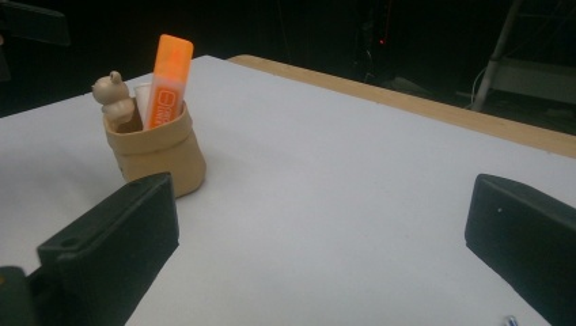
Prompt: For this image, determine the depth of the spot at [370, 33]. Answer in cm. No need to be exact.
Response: ~192cm.

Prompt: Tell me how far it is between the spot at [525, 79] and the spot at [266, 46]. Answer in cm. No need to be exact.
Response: ~125cm.

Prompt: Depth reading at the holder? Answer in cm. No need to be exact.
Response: ~24cm.

